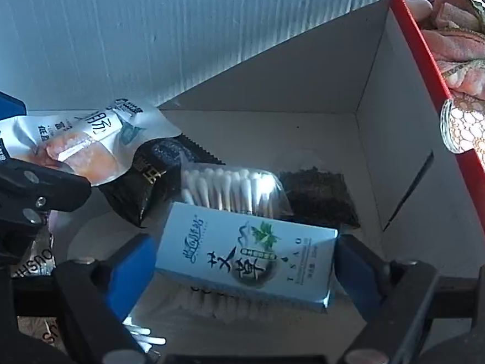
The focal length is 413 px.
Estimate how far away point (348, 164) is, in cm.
27.2
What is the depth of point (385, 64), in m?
0.239
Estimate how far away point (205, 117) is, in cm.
28.9
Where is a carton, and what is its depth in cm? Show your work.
Position in the image: (250, 254)
Opposite edges: (240, 295), (254, 215)
Apparent size = √((254 - 240)² + (295 - 215)²) = 81 px
True size ≈ 2.9 cm
Distance = focal length × true size / apparent size = 413 × 2.9 / 81 = 14.8 cm
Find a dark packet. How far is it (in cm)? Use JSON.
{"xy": [320, 196], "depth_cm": 21.4}
